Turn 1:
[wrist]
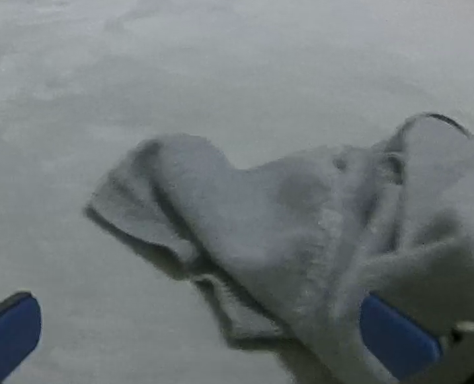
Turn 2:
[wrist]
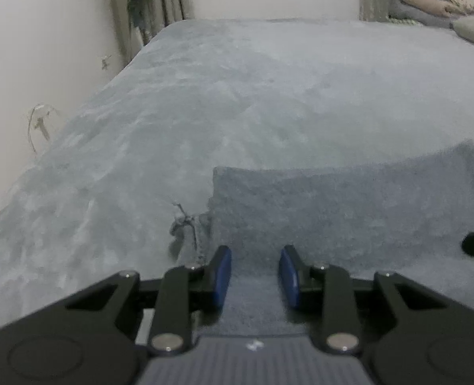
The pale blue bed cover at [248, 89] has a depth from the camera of 428mm.
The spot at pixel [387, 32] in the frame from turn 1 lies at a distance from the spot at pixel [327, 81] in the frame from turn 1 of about 232mm.
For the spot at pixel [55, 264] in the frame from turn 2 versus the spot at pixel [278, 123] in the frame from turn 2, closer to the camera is the spot at pixel [55, 264] in the frame from turn 2.
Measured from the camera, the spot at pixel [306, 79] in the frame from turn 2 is 456mm away.
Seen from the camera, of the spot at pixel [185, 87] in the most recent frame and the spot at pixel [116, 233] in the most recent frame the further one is the spot at pixel [185, 87] in the most recent frame.
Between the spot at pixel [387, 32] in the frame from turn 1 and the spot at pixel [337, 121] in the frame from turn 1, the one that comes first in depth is the spot at pixel [337, 121] in the frame from turn 1.
